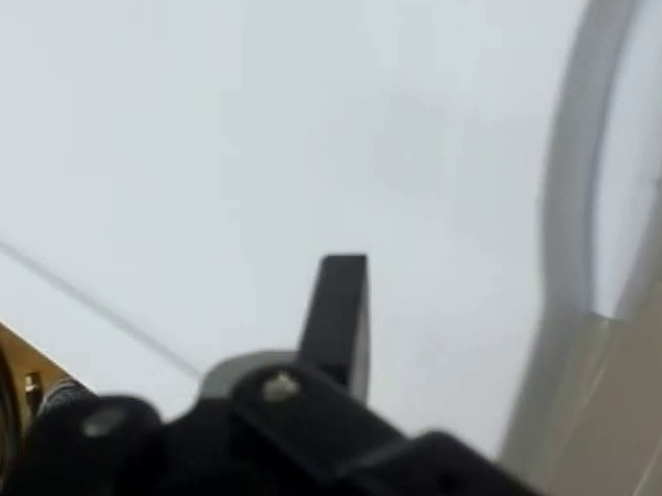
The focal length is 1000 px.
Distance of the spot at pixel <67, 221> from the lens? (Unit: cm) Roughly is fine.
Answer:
39 cm.
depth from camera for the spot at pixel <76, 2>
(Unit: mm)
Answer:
About 371 mm.
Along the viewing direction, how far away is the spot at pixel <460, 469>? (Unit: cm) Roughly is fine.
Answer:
Around 9 cm.
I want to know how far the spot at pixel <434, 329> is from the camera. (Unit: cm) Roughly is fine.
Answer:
The spot at pixel <434, 329> sits about 25 cm away.
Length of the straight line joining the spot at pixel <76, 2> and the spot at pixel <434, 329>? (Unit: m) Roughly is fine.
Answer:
Estimated: 0.20 m.
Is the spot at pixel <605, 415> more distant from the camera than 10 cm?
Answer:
yes
